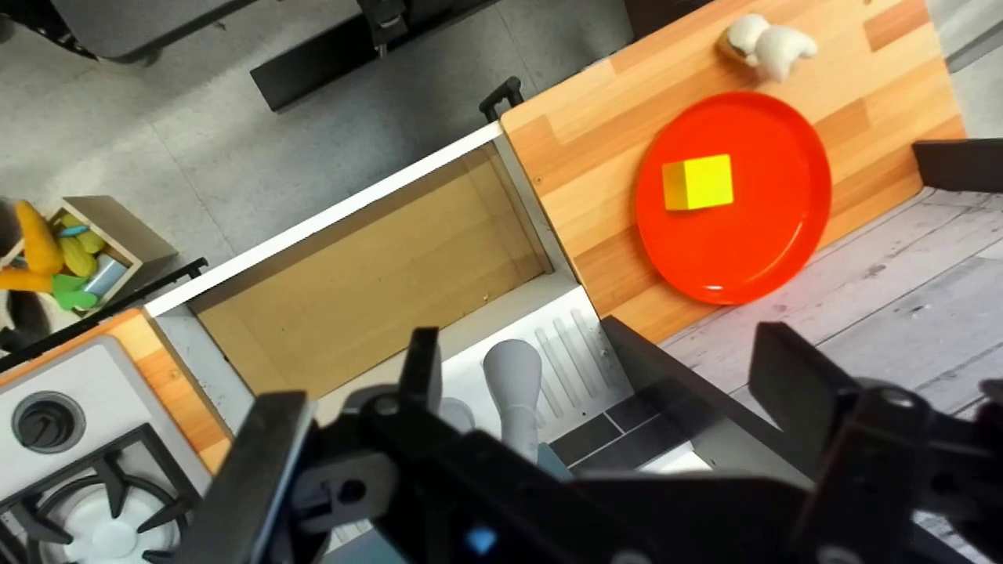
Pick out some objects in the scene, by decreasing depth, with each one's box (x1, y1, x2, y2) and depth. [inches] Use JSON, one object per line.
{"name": "wooden box", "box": [3, 196, 177, 317], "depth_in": 35.3}
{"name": "green toy vegetable", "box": [58, 237, 98, 278], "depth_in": 32.9}
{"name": "green toy vegetable", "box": [52, 275, 99, 311], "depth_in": 32.7}
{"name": "orange toy carrot", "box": [16, 201, 64, 276], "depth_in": 31.9}
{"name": "red plate", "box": [636, 92, 831, 304], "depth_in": 20.0}
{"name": "yellow cube", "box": [662, 154, 733, 211], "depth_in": 18.4}
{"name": "white toy figurine", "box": [719, 14, 818, 82], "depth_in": 18.0}
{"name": "toy stove", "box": [0, 337, 211, 564], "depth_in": 17.3}

